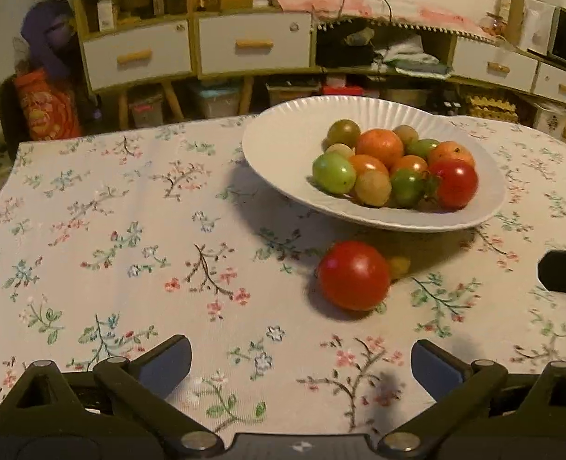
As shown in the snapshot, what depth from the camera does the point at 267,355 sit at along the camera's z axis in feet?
0.548

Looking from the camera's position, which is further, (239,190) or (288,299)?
(239,190)

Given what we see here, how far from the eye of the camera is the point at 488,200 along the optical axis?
0.212 m

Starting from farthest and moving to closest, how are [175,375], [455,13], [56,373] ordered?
[455,13]
[175,375]
[56,373]

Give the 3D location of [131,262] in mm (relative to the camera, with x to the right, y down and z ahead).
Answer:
(-101, 20, 213)

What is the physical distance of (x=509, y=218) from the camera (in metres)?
0.253

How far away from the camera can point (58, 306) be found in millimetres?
185

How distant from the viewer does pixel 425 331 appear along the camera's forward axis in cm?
17.4

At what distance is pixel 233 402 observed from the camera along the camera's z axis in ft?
0.482

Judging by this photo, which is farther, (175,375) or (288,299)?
(288,299)

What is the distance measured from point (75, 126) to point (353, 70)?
3.450 feet

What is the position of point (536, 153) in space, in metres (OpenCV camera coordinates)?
(0.326, -0.108, 0.352)

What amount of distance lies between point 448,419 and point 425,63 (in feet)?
4.186

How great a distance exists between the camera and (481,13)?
1144 mm

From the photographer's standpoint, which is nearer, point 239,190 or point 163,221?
point 163,221

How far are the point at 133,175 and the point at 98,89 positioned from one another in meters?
0.947

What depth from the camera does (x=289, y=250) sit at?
22.4 centimetres

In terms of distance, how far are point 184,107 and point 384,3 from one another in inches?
31.74

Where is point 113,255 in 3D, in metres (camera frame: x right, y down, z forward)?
(-0.119, 0.016, 0.220)

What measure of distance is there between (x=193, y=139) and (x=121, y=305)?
20.4 centimetres

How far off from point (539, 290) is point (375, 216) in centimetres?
13.3

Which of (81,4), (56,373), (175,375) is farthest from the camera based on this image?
(81,4)

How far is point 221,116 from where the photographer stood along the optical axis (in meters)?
1.178
